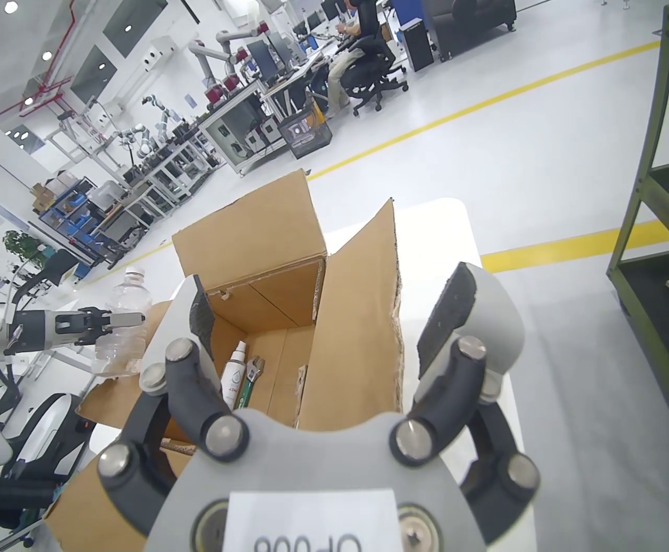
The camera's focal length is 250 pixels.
(1) How long would a straight line from the spot at x=481, y=90 to the spot at x=298, y=31 be (metres)?
Solution: 4.21 m.
(2) Which of the spot at x=496, y=130 or the spot at x=250, y=340 is the shorter distance from the camera?
Solution: The spot at x=250, y=340.
(3) how far away is the spot at x=494, y=425 from the camera in this shot
(in metres)
Solution: 0.07 m.
